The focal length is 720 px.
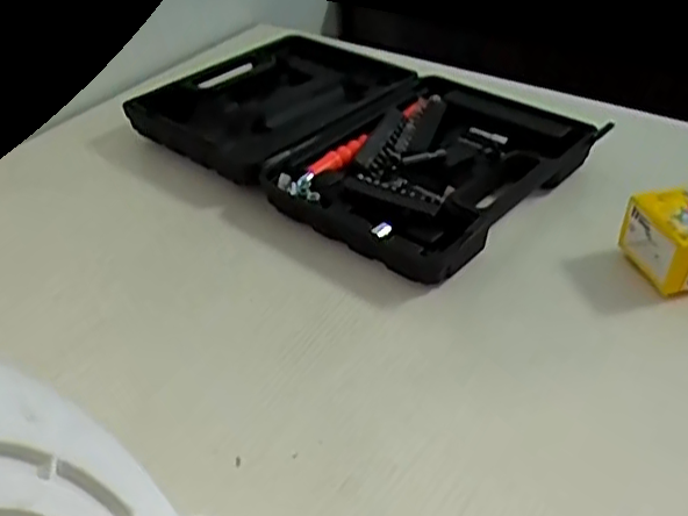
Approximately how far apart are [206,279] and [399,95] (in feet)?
0.836

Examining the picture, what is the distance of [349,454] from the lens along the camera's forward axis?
0.366 m

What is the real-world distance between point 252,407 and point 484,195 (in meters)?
0.248

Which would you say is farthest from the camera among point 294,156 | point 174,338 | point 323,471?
point 294,156

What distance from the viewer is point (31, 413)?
0.543 ft

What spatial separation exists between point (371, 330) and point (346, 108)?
26.4 centimetres

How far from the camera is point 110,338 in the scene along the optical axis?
1.453 ft

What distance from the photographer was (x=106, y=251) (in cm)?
51.1

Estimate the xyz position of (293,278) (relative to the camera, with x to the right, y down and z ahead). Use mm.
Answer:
(-34, 14, 481)

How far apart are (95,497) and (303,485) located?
190mm

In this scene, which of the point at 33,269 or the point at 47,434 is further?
the point at 33,269

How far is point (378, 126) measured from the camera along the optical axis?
593 millimetres

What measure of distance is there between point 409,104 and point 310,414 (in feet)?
1.056

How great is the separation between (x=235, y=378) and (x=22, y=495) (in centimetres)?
25.5

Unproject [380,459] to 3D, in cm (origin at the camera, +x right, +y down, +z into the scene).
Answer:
(1.9, 10.2, 36.3)

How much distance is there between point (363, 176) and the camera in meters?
0.536

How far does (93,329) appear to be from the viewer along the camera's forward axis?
1.476 feet

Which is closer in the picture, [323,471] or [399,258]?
[323,471]

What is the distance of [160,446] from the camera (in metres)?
0.381

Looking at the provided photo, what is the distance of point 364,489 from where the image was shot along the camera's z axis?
1.140 ft

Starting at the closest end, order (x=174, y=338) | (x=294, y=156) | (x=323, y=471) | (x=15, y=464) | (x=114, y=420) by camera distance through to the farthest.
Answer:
(x=15, y=464), (x=323, y=471), (x=114, y=420), (x=174, y=338), (x=294, y=156)

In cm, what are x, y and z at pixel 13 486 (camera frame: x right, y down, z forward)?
(-7.0, 4.8, 15.2)

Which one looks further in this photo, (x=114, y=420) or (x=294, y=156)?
(x=294, y=156)
